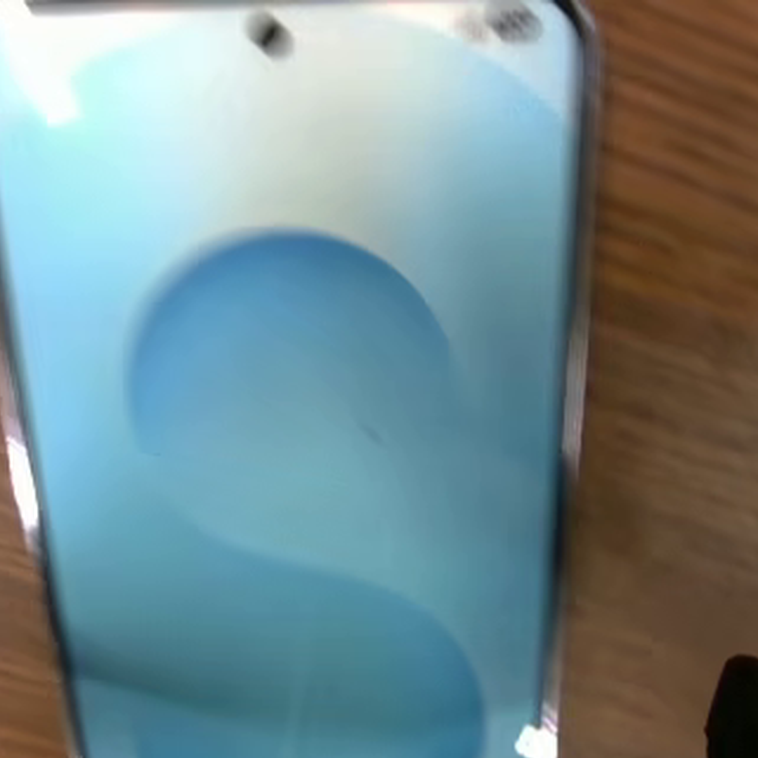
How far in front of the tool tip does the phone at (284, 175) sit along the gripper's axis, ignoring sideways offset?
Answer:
0.026 metres
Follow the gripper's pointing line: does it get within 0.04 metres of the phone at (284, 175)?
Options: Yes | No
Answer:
No
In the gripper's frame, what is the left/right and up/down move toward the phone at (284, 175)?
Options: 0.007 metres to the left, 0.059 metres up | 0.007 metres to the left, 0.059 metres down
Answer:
0.007 metres to the left, 0.059 metres up
